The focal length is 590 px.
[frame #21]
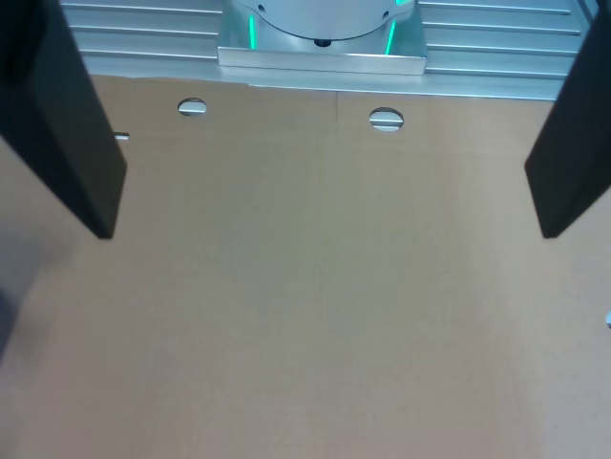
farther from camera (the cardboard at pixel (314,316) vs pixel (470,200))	pixel (470,200)
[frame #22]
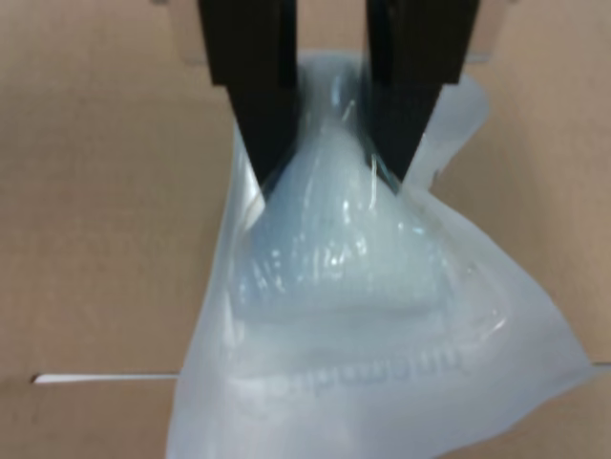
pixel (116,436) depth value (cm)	12.0
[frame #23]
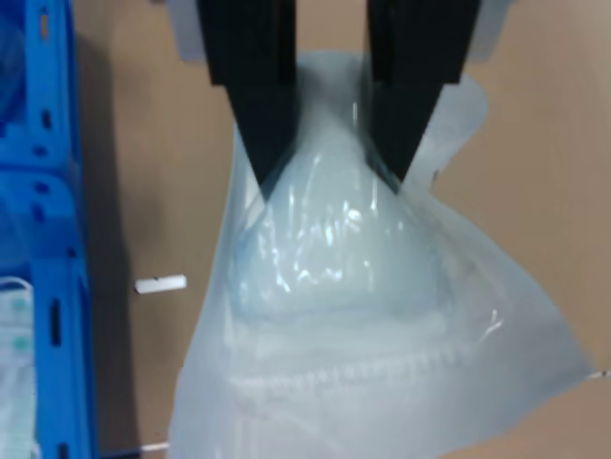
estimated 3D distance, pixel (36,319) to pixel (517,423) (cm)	23.2
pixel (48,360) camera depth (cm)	24.9
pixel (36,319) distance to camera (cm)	25.4
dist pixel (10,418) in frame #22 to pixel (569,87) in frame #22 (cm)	17.3
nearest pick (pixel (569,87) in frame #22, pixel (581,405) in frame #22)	pixel (581,405) in frame #22
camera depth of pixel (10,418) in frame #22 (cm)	11.9
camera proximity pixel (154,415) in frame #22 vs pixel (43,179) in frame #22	pixel (154,415) in frame #22
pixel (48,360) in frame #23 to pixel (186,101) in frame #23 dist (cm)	17.9
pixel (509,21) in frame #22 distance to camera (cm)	19.1
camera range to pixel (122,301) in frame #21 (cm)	39.2
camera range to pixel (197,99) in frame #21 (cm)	52.6
